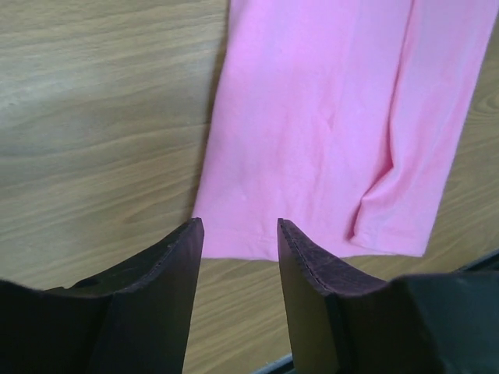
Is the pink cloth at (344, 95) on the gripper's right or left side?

right

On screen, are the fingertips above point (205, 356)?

yes

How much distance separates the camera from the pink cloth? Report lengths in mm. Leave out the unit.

237

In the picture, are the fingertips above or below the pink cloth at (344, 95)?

below

